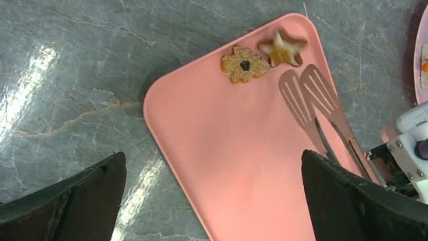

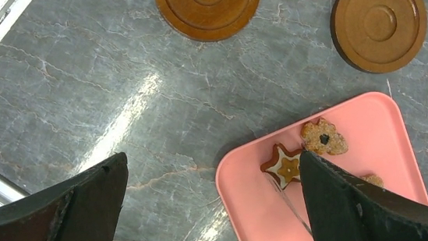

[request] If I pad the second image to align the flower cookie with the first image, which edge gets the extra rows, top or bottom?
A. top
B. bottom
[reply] B
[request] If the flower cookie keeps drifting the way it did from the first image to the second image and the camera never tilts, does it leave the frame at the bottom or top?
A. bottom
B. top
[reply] A
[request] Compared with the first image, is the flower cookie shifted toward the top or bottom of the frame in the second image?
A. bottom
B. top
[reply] A
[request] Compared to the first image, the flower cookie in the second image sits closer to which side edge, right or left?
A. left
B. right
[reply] B
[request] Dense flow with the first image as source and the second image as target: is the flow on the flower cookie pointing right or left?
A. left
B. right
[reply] B
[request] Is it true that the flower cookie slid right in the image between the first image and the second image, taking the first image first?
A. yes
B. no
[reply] A
